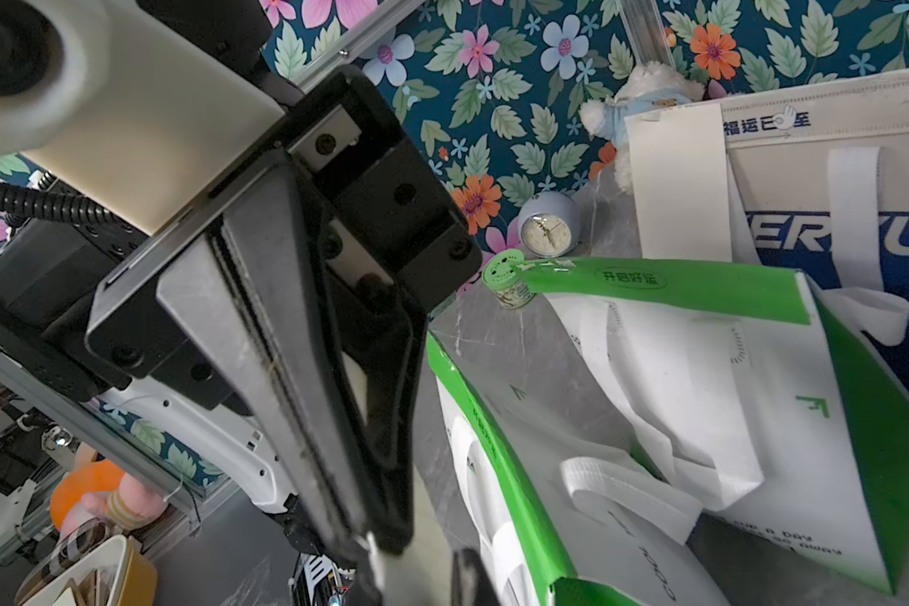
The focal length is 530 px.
<question>Which way should a virtual pan shift the view, right or left, so that the white-and-blue bag at column 851, row 211 drifts toward the edge? Answer in JSON.</question>
<answer>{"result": "left"}</answer>
<question>If the green-and-white bags at column 688, row 391 had to be moved to sit on the centre marker, should it go left or right? Answer in JSON.</question>
<answer>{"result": "left"}</answer>
